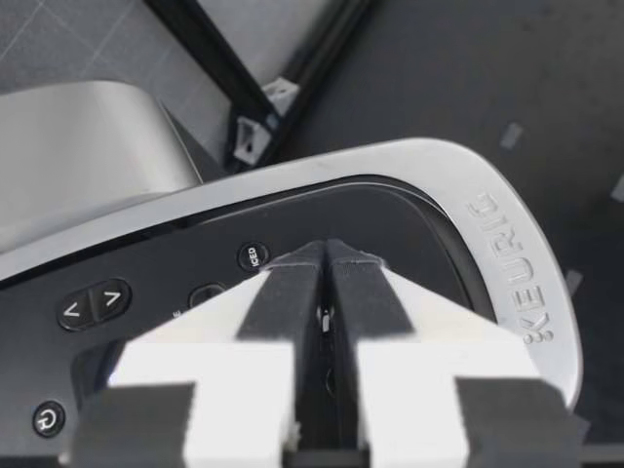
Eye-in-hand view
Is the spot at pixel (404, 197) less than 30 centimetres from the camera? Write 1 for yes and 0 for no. 1
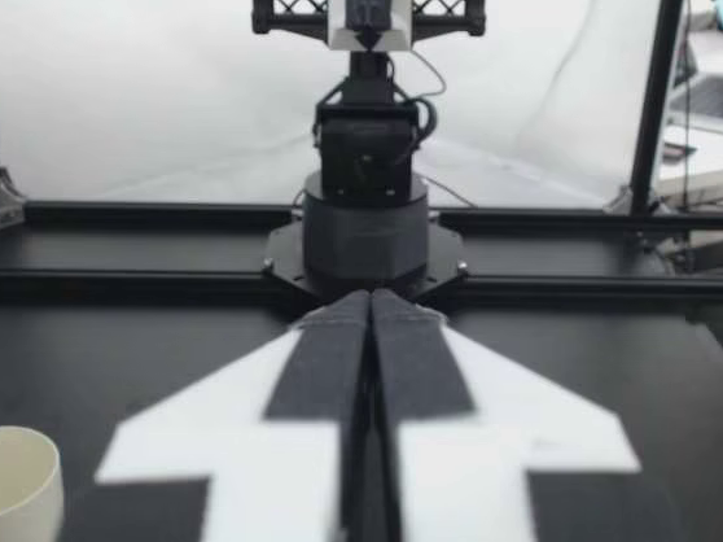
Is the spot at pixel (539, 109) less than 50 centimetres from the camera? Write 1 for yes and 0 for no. 0
